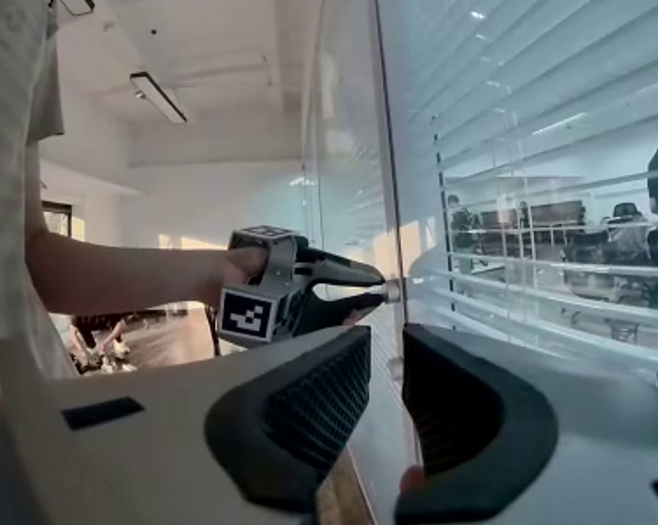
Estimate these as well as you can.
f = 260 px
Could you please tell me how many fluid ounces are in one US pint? There are 16 US fluid ounces in one US pint.
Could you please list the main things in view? In view are gripper jaws, a person's arm, a hand-held device with black-and-white square markers, a glass panel, window blinds and a ceiling light.
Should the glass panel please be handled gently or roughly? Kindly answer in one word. Gently
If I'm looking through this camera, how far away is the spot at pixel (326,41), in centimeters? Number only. 99
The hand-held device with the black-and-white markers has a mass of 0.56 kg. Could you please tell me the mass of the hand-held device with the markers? 0.56 kg
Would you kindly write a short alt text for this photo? A person holds a marker-covered gripper device up to a glass panel beside horizontal blinds, seen from between another gripper's dark jaws.
